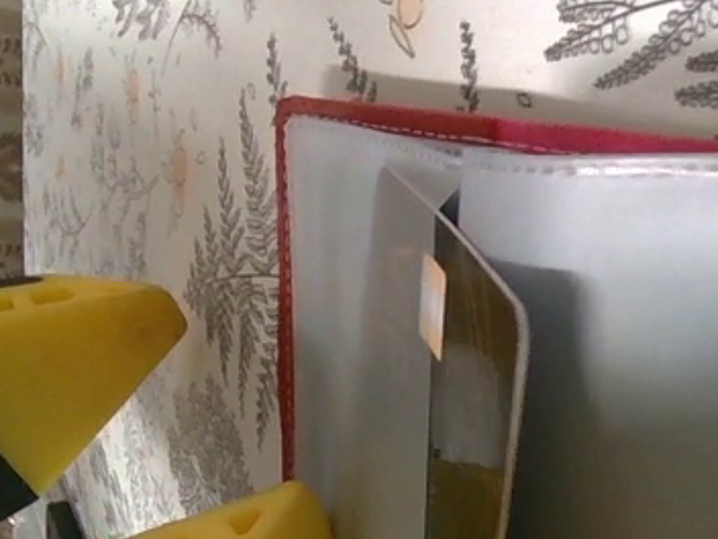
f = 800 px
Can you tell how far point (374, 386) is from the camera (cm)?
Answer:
12.8 centimeters, roughly.
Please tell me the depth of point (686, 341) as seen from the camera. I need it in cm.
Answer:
It's about 7.6 centimeters away.
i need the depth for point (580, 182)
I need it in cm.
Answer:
8.6 centimeters from the camera.
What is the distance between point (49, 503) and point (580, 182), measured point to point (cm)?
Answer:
~43.2 centimeters
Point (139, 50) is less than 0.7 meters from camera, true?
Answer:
yes
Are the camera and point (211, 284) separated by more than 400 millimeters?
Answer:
no
